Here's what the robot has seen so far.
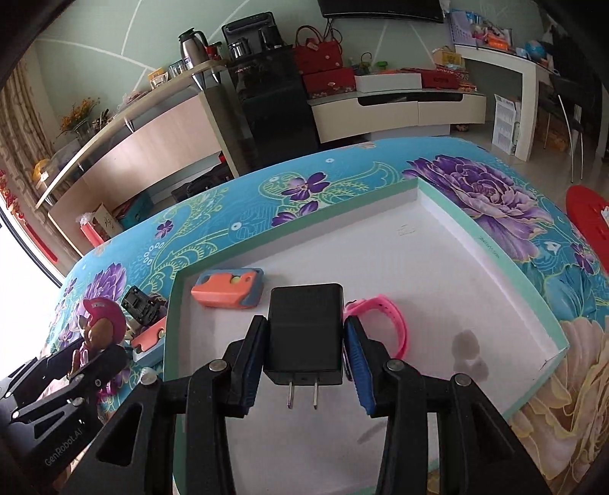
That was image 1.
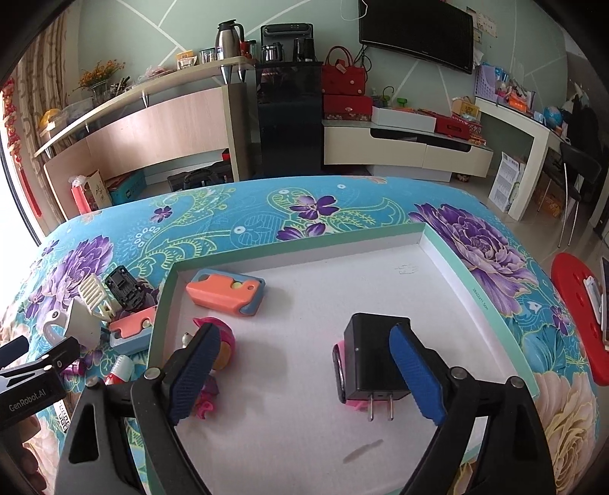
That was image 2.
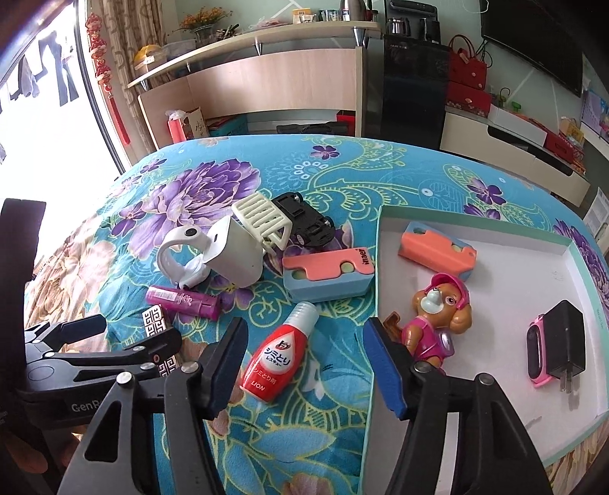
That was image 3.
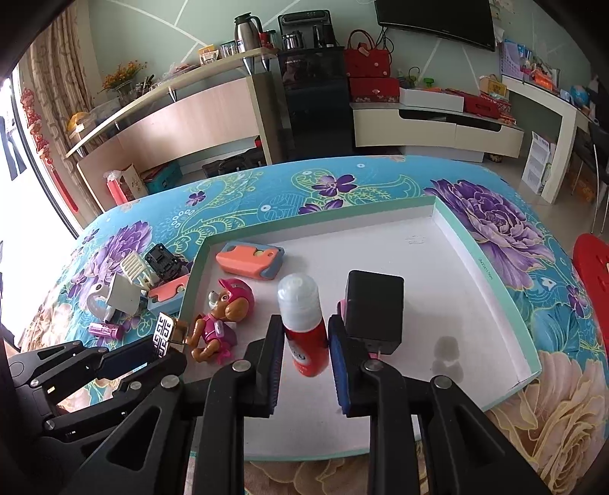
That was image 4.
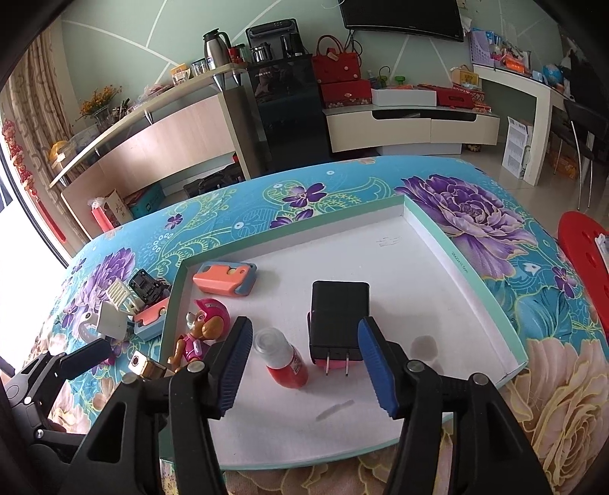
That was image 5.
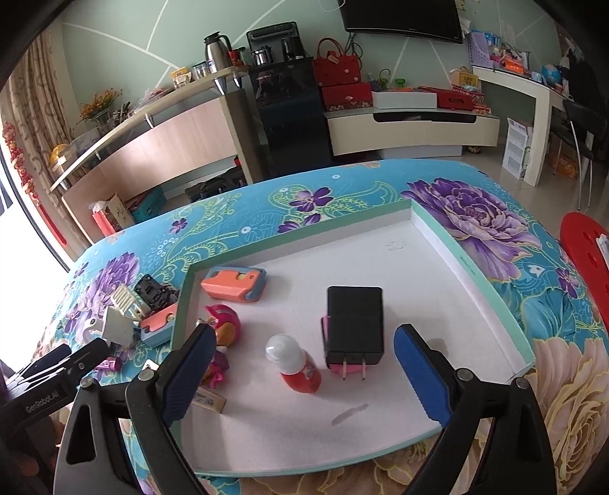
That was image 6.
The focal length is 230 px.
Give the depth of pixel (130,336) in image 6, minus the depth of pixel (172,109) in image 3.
-890 mm.
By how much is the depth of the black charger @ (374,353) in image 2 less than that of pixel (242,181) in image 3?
172 mm.
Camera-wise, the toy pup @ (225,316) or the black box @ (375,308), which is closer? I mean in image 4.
The black box.
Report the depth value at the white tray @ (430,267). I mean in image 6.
220 mm.
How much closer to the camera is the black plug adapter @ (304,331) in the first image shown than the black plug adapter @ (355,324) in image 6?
41 mm.
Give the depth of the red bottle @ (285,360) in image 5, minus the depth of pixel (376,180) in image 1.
-155 mm.
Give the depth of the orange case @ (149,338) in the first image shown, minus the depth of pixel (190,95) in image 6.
-831 mm.
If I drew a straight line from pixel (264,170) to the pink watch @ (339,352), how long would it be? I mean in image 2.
1220 mm.
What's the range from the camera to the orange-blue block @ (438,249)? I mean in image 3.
169 mm.
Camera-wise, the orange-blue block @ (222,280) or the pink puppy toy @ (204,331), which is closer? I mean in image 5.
The pink puppy toy.
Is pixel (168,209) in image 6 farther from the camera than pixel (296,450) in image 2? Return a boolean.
True
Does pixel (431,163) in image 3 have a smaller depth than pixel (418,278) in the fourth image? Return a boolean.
False
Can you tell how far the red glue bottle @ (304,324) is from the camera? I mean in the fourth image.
96 mm.
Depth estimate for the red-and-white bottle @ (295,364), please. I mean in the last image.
127 mm.
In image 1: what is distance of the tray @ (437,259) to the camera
188 mm.
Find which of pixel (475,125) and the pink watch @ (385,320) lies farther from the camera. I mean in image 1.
Pixel (475,125).
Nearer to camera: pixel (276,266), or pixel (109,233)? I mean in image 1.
Pixel (276,266).
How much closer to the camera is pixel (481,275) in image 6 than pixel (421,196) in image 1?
66 mm.
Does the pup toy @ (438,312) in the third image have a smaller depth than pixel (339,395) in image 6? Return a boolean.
True
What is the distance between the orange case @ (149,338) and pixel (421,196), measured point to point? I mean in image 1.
334 mm.
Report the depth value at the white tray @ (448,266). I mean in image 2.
218 mm.
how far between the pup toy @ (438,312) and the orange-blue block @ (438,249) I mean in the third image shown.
65 mm.
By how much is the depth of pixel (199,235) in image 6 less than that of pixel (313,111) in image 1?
683 mm.
